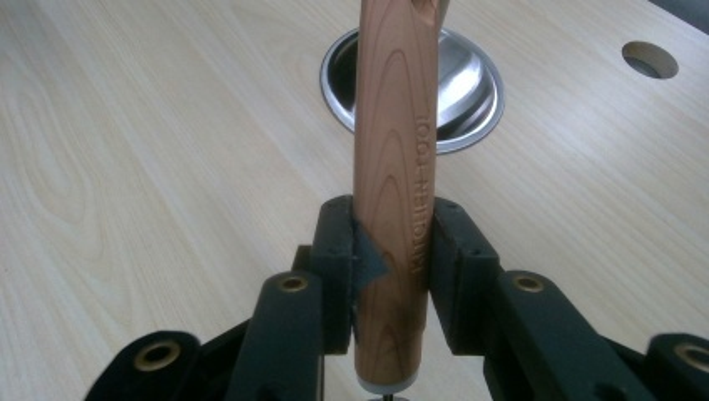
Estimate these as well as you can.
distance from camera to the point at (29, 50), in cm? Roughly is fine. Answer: 28 cm
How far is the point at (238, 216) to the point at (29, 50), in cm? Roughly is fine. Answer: 23 cm
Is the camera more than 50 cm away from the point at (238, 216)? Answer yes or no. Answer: No
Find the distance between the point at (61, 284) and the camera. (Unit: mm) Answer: 204 mm
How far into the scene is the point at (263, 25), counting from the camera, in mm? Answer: 312 mm
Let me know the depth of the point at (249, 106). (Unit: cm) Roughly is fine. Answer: 27 cm
